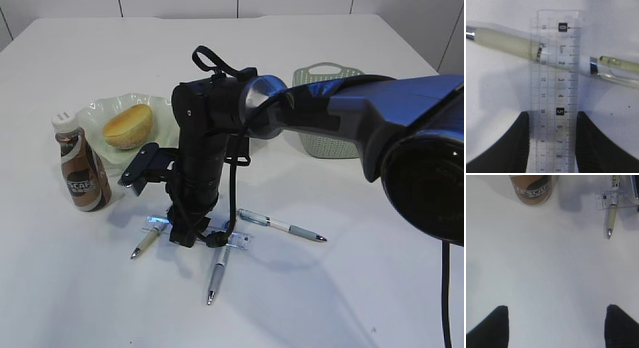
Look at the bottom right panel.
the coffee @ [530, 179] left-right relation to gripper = left
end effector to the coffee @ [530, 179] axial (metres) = 0.19
